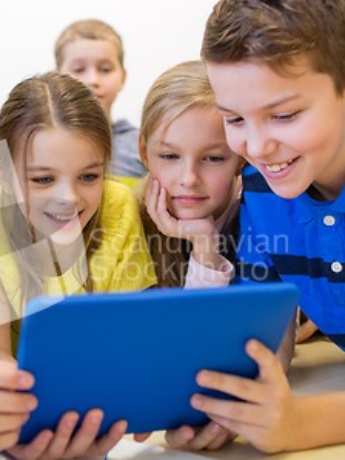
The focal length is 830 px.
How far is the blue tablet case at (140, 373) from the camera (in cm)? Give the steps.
Edge pixels: (18, 357), (284, 339)
Real size ≈ 23.1 cm
Size in the image = √((284 - 18)² + (357 - 339)²) = 267 px
Depth = focal length · real size / size in the image = 830 · 23.1 / 267 = 71.8 cm
